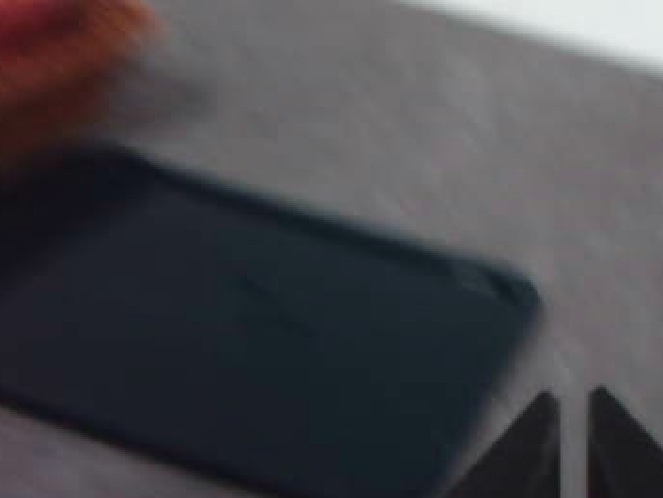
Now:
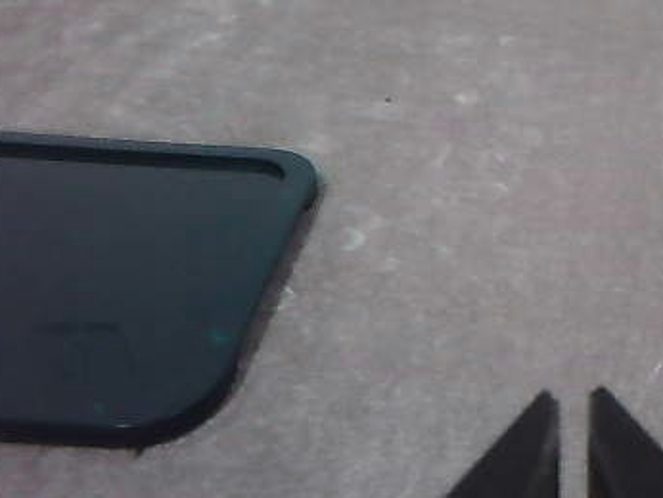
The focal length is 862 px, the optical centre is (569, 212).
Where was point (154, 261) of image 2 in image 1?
[398, 356]
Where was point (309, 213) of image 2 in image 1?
[527, 337]
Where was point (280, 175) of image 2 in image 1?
[509, 295]
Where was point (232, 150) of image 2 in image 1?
[474, 263]
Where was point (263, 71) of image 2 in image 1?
[508, 186]
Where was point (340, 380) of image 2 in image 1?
out of view
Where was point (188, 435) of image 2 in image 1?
out of view
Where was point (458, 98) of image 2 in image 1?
out of view
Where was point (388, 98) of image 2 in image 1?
[609, 234]
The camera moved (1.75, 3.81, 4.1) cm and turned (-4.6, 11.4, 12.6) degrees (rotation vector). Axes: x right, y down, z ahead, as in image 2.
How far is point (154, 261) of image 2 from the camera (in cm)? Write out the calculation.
Same point in image 1: (398, 356)
Lens distortion: small
Corrected for the turn = (398, 356) rotated by (4.6, -11.4, -12.6) degrees = (245, 347)
Parallax in x = 245 - 154 = 91 px
Pixels from centre = 245 - 569 = -324 px
Depth = (focal length × move right - pixels from centre × move ahead) / parallax = (862 × 1.75 - (-324) × 4.1) / 91 = (1508.5 - (-1328.4)) / 91 = 2836.9 / 91 = 31.2 cm
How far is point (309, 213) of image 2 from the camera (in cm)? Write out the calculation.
Same point in image 1: (527, 337)
Lens distortion: small
Corrected for the turn = (527, 337) rotated by (4.6, -11.4, -12.6) degrees = (375, 295)
Parallax in y = 295 - 213 = 82 px
Pixels from centre = 295 - 212 = 83 px
Depth = (focal length × move down - pixels from centre × move ahead) / parallax = (862 × 3.81 - 83 × 4.1) / 82 = (3284.22 - 340.3) / 82 = 2943.92 / 82 = 35.9 cm
